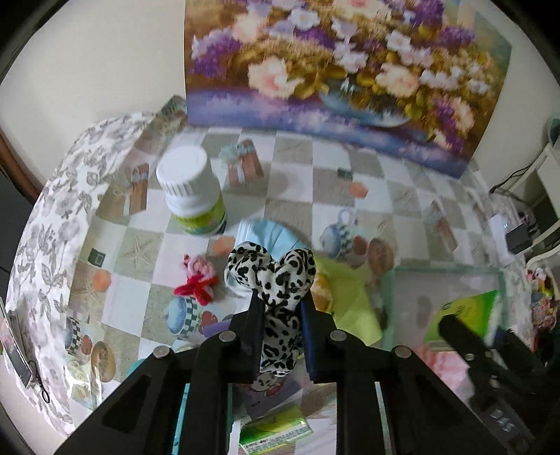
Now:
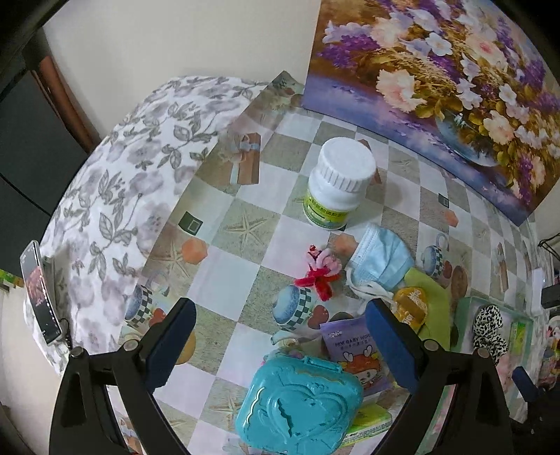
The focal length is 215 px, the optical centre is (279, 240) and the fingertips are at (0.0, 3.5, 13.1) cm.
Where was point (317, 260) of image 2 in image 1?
[188, 268]
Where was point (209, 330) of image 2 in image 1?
[122, 348]
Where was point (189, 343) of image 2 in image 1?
[110, 361]
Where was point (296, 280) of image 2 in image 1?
[174, 290]
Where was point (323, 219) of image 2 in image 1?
[189, 228]
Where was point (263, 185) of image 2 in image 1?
[150, 210]
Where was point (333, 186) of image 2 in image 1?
[173, 195]
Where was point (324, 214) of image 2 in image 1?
[185, 222]
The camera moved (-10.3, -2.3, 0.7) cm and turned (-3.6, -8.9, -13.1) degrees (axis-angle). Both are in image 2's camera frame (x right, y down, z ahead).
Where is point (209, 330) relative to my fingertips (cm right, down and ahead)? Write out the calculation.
Match in image 1: (122, 348)
Lens distortion: too large to triangulate
Depth by eye ≈ 20.7 cm
Right of the camera ≈ -7.4 cm
Down from the camera ≈ 9.6 cm
From the fingertips = (right, down, depth) - fingertips = (-7.4, 9.6, 20.7) - (0.0, 3.5, 13.1) = (-7.4, 6.1, 7.6) cm
Between the fingers? no
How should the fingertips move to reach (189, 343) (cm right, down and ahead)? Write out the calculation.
Match in image 1: (110, 361)
Lens distortion: too large to triangulate
Depth by eye ≈ 19.8 cm
Right of the camera ≈ -9.6 cm
Down from the camera ≈ 11.0 cm
From the fingertips = (right, down, depth) - fingertips = (-9.6, 11.0, 19.8) - (0.0, 3.5, 13.1) = (-9.6, 7.5, 6.7) cm
Between the fingers? no
